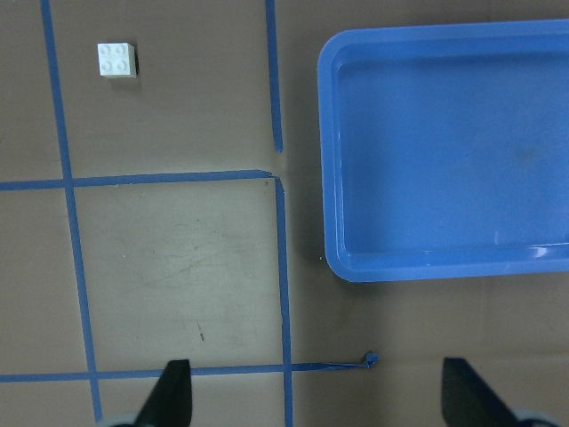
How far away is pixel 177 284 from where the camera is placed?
0.493m

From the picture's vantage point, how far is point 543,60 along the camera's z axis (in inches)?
17.87

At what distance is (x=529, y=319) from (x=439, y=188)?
0.203 m

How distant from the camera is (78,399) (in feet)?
1.692

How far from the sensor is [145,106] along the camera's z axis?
46.0 centimetres

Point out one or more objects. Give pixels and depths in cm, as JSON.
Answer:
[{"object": "tray", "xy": [332, 179], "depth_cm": 44.1}]

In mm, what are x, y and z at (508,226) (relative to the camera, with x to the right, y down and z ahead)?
(259, 16, 484)

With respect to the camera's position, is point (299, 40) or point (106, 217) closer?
point (299, 40)

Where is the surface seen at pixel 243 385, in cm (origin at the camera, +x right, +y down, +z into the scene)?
(-5.7, 21.7, 51.5)

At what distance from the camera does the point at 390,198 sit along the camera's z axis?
477 millimetres

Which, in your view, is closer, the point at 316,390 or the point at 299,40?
the point at 299,40

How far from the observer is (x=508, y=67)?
17.90 inches

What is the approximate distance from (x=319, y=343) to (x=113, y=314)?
25.4 centimetres

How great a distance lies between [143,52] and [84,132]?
0.368 ft

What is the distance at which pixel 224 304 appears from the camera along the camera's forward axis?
1.633 ft

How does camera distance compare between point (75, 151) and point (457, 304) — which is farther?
point (457, 304)

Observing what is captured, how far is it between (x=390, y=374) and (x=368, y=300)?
0.335 ft

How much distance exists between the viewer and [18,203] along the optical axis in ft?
1.558
